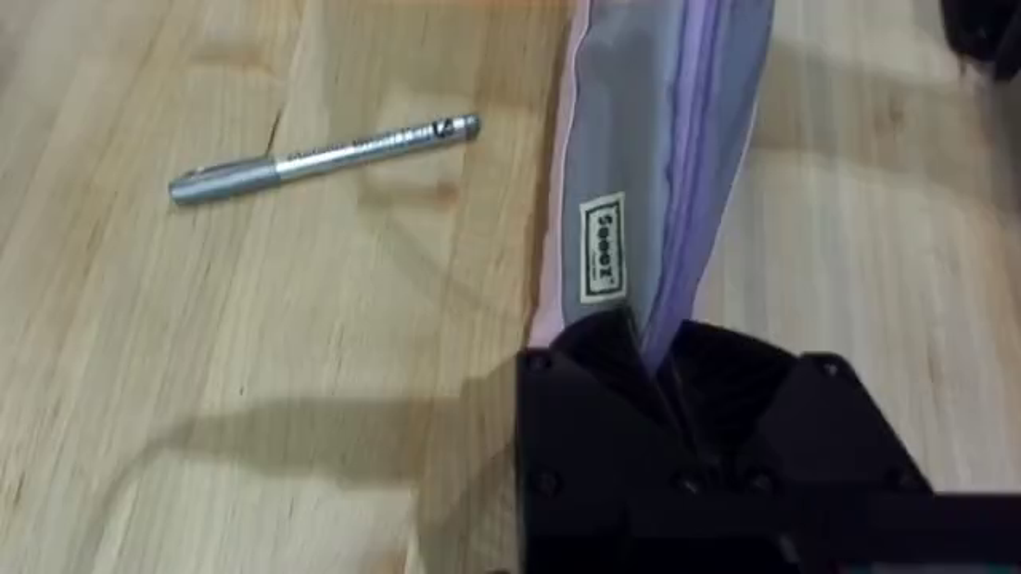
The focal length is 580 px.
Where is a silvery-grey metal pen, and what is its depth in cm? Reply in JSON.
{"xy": [235, 177], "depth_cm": 25.8}
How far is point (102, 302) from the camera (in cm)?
24.2
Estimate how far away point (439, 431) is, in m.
0.25
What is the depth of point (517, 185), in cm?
28.9
